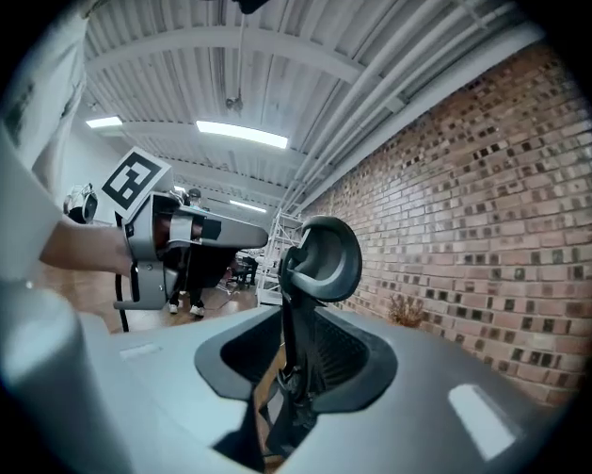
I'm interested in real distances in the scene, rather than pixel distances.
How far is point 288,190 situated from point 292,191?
0.206 metres

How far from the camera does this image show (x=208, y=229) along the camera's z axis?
4.58 inches

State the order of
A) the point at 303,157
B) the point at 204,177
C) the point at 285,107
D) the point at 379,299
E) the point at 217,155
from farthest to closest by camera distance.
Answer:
1. the point at 204,177
2. the point at 217,155
3. the point at 303,157
4. the point at 285,107
5. the point at 379,299

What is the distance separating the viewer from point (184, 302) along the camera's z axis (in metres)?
1.806

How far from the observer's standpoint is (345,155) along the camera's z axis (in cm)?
189.5

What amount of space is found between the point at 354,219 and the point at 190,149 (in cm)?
388.1

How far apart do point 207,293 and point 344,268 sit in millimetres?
3173

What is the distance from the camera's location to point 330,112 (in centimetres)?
146.1

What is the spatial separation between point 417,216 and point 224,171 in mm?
4223

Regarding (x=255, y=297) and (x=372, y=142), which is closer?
(x=372, y=142)

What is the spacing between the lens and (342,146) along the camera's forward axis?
4.960 ft

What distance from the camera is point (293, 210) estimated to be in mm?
4637

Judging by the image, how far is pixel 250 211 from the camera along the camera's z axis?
4.551m

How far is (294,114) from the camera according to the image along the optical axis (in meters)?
1.602

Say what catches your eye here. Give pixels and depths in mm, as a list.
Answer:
- chair (319,258): 333 mm

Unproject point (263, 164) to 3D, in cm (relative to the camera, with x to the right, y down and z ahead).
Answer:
(-74.8, -164.3, 297.4)

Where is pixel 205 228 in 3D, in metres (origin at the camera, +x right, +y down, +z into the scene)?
(-0.081, -0.008, 0.115)

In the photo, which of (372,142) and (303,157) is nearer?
(372,142)
